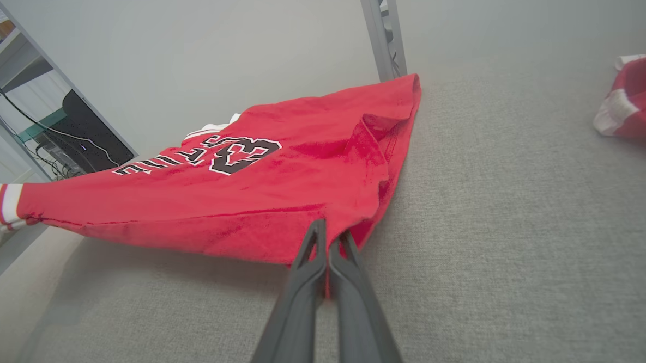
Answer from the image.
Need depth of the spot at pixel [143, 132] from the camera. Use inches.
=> 39.1 inches.
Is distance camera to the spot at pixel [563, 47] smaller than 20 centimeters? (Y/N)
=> N.
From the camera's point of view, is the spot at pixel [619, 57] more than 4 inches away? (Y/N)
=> Y.
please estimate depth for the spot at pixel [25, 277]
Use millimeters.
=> 366 millimeters.
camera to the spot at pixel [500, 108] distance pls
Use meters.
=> 0.238 meters.
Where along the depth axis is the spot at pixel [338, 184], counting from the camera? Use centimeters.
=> 20.7 centimeters.
